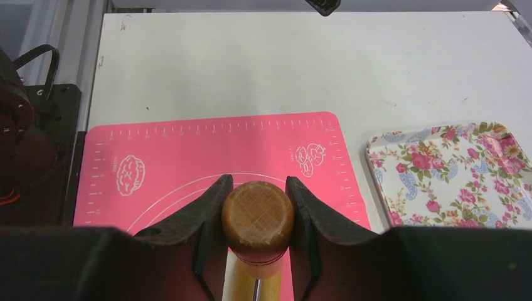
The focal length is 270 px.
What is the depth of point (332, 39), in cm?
42.6
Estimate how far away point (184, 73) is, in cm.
36.3
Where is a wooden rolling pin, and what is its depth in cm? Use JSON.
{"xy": [257, 210], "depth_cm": 9.6}
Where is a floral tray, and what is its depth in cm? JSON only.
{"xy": [451, 170], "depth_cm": 33.8}
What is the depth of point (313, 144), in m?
0.336
